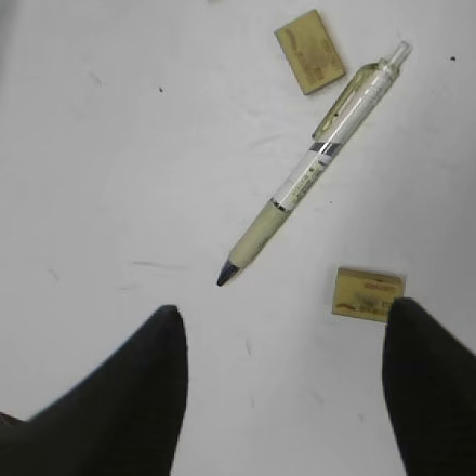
In the tool frame, the up-or-down offset from the tool line to the pen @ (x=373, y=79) is 36 mm up.
Seen from the wrist camera, the pen is offset from the fingertips by 43 mm right.
In the pointing direction, the distance still to close between the jaws and the pen is 148 mm.
